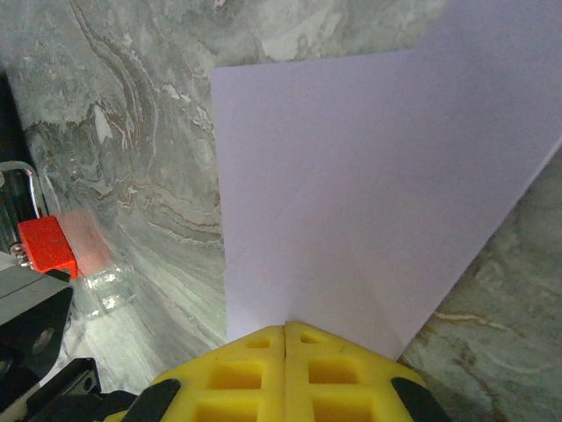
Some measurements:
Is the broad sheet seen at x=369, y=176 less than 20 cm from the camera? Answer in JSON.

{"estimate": true}

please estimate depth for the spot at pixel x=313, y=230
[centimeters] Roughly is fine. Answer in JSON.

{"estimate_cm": 8}

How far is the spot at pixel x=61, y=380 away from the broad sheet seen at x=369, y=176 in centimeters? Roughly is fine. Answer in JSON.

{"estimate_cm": 18}

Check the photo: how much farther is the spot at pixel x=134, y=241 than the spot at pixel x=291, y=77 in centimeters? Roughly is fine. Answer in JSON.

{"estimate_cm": 10}

